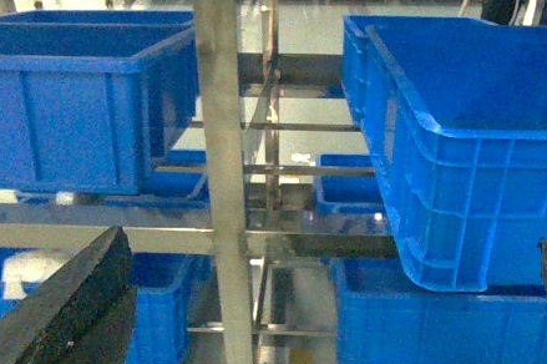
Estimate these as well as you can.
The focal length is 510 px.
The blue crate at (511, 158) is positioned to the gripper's right.
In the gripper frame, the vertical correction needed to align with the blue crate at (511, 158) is 0.15 m down.
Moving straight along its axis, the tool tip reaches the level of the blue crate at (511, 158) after 0.26 m.
